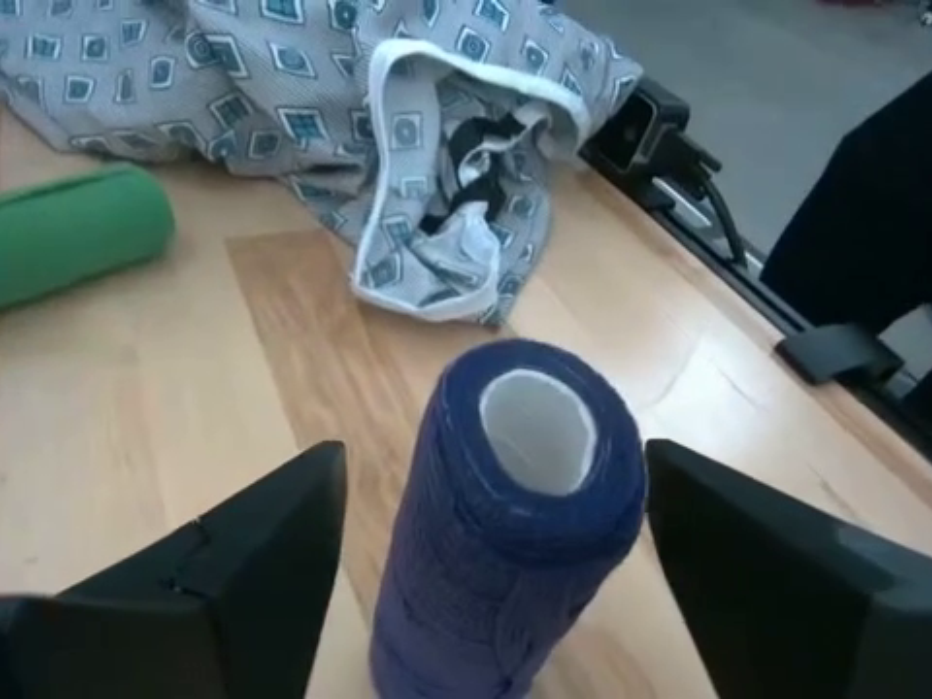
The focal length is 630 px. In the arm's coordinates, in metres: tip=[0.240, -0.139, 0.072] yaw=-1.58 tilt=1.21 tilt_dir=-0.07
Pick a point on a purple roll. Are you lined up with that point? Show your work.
Purple roll: pixel (511, 515)
Going straight down, the gripper lands at: (505, 465)
Offset right in the picture ≈ -0.004 m
Offset up in the picture ≈ -0.021 m
Picture right, in the arm's axes = (cos(yaw), sin(yaw)) = (cos(-1.58), sin(-1.58)) = (-0.009, -1.000)
Picture up, in the arm's axes = (-sin(yaw), cos(yaw)) = (1.000, -0.009)
Move = offset right × picture right + offset up × picture up = -0.004 × (-0.009, -1.000) + (-0.021) × (1.000, -0.009) = (-0.021, 0.004) m
Goal = tip + move = (0.240, -0.139) + (-0.021, 0.004) = (0.219, -0.135) m
Length of the move = √((-0.021)² + 0.004²) = 0.021 m
Lined up (within 0.02 m)? 0.021 ≥ 0.02, so no
